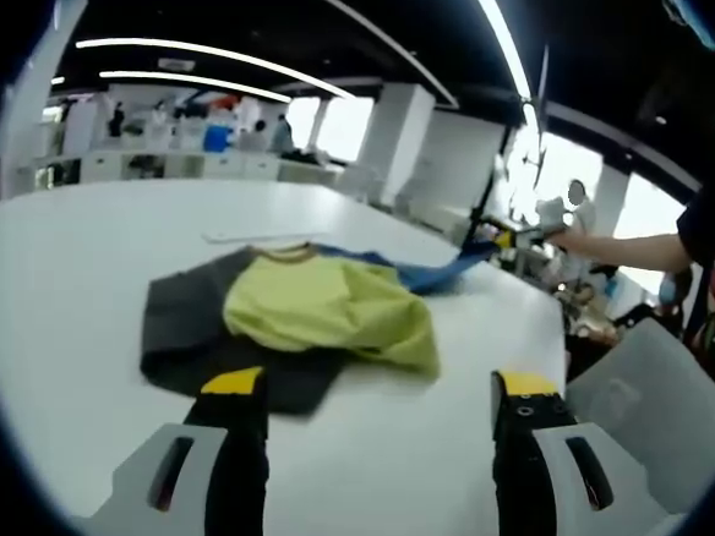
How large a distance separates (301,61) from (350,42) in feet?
5.075

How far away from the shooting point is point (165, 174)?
3.459m

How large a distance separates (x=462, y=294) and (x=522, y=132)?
490.0 cm

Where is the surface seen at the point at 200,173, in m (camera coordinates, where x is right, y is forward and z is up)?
(-1.442, 1.934, 0.842)

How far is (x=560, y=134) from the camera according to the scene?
2.973m

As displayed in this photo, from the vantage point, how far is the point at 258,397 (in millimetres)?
87

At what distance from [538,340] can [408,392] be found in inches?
12.51

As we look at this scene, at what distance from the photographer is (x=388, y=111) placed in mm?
4117

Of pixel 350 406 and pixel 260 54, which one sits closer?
pixel 350 406

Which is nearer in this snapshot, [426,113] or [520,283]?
[520,283]

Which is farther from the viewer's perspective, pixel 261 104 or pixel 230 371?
pixel 261 104

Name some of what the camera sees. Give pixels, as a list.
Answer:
- table [86, 258]

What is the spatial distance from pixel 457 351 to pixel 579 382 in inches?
8.28

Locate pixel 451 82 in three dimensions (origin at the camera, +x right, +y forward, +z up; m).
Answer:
(1.539, 3.410, 3.182)

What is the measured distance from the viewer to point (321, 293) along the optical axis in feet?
1.131

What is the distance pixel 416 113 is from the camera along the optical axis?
159.19 inches

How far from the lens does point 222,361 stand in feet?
0.666

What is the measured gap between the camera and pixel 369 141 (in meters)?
4.460
